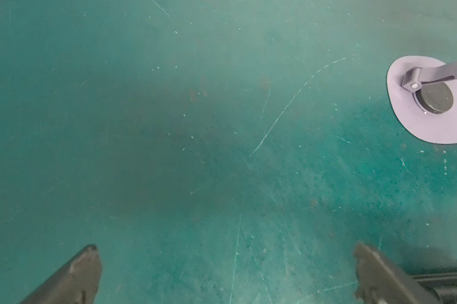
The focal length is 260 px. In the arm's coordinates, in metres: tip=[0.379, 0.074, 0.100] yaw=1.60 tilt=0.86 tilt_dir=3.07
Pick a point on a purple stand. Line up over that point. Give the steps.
Purple stand: at (447, 128)
Going straight down, the gripper lands at: (209, 247)
Error right in the image ≈ 0.212 m
Error up in the image ≈ 0.086 m
Image right, in the arm's axes = (cos(yaw), sin(yaw)) = (cos(1.60), sin(1.60)) = (-0.029, 1.000)
Image up, in the arm's axes = (-sin(yaw), cos(yaw)) = (-1.000, -0.029)
Move = error right × image right + error up × image up = 0.212 × (-0.029, 1.000) + 0.086 × (-1.000, -0.029) = (-0.092, 0.210) m
Target = tip + move = (0.379, 0.074) + (-0.092, 0.210) = (0.287, 0.284) m
Distance to move = √((-0.092)² + 0.210²) = 0.229 m
Already lined up (within 0.02 m)? 0.229 ≥ 0.02, so no
